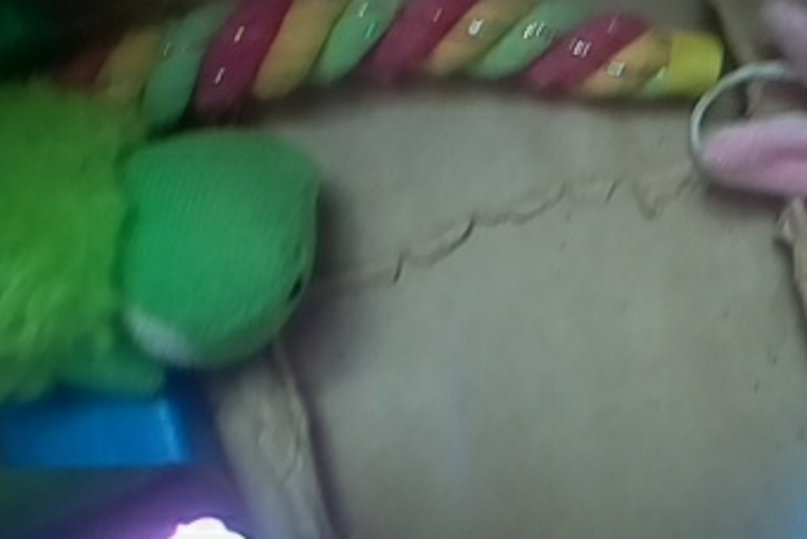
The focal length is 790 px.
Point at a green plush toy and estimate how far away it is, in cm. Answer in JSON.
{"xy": [39, 248], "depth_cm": 10.2}
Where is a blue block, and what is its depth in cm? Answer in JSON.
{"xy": [65, 430], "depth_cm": 12.4}
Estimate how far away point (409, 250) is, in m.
0.156
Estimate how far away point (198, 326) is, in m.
0.112
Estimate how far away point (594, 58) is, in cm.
14.9
